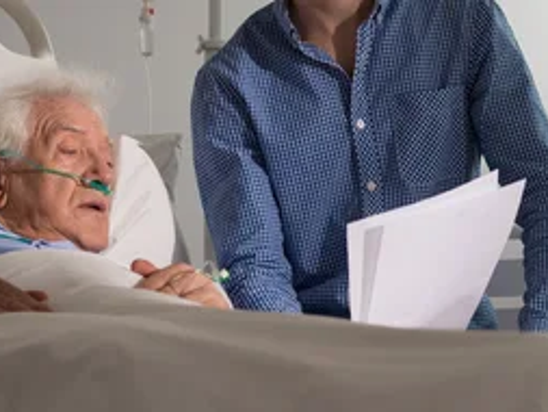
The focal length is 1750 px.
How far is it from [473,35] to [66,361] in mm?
1214

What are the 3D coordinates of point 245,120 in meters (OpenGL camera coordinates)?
(-0.04, 0.12, -2.52)

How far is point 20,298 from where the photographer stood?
1.97 metres

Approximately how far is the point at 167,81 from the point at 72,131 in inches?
38.0

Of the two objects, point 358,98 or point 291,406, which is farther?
point 358,98

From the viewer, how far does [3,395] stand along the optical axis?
150 centimetres

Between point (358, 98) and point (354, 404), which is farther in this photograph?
point (358, 98)

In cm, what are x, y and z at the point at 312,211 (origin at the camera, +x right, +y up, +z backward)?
(6, -1, -249)

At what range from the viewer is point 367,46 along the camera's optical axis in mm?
2500

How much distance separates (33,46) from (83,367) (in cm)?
163

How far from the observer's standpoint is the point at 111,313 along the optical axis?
5.87 feet

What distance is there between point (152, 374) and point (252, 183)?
1099 millimetres

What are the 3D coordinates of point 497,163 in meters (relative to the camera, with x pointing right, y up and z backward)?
(0.32, 0.06, -2.46)

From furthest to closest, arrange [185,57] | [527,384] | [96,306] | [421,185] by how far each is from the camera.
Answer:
[185,57]
[421,185]
[96,306]
[527,384]

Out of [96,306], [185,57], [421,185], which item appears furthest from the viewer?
[185,57]

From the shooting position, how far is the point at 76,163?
8.44ft

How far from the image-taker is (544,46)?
3.92 m

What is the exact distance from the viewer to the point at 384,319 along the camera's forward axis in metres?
2.03

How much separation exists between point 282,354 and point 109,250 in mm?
1361

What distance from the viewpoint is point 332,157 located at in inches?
98.2

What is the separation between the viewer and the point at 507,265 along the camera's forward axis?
346cm

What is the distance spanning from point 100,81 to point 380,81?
476 mm

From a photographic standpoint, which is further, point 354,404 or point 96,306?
point 96,306
